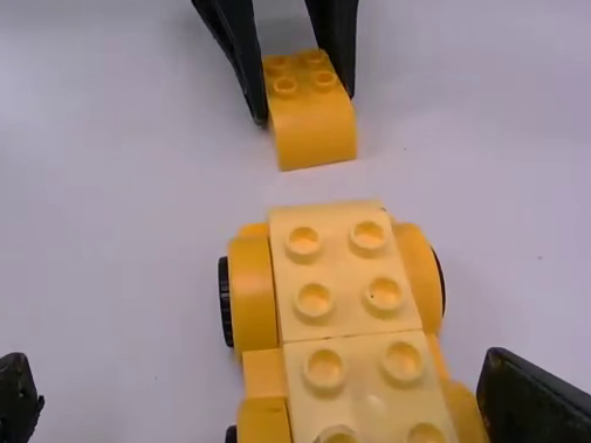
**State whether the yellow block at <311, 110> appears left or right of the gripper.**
Right.

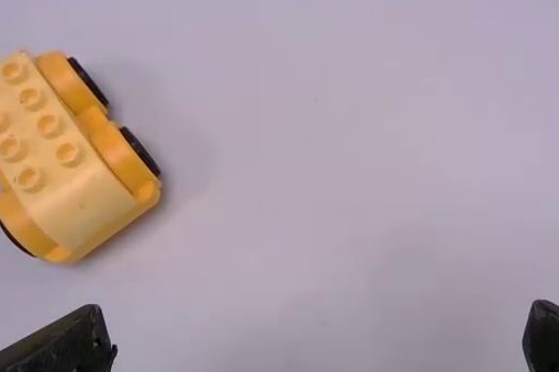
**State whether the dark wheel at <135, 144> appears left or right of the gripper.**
Left.

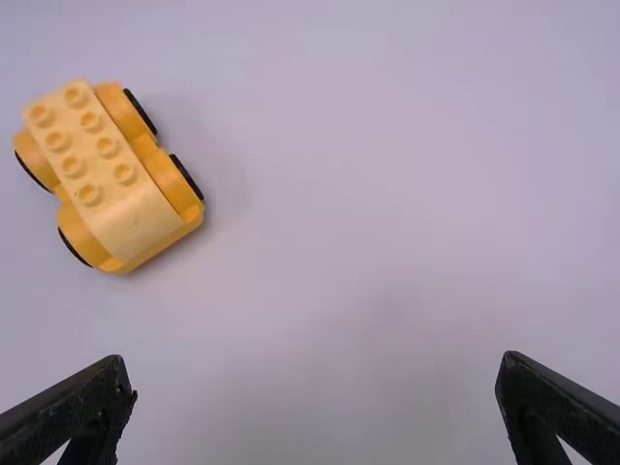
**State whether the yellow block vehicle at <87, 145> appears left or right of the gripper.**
Left.

